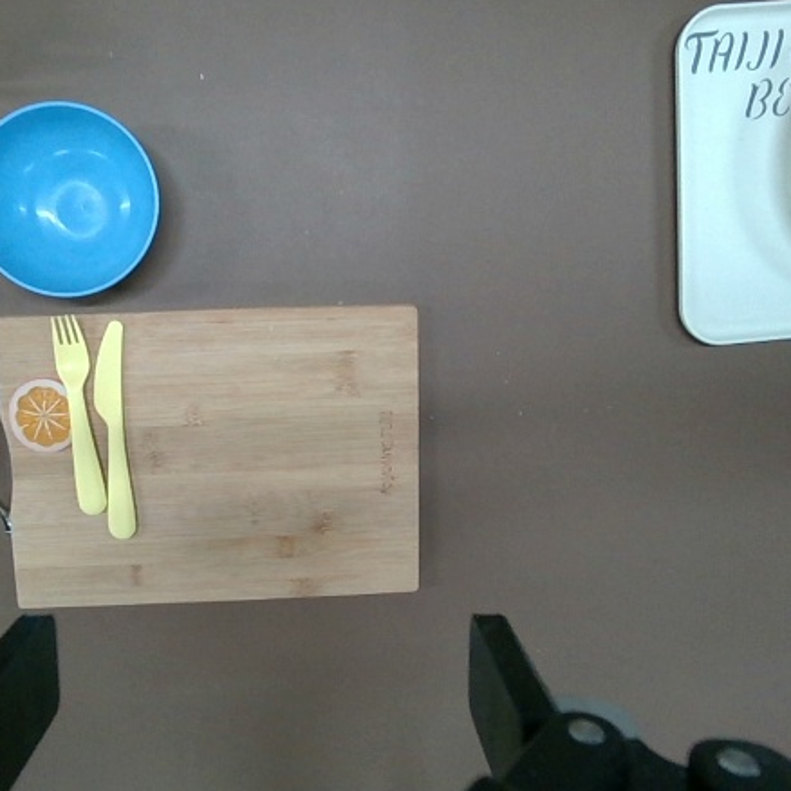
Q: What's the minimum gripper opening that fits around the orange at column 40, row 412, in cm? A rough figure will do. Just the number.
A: 5
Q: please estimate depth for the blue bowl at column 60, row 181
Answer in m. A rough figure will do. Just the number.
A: 0.52
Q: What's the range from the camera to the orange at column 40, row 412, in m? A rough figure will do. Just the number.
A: 0.54
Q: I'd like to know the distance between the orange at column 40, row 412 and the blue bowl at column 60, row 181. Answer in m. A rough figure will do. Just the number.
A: 0.18
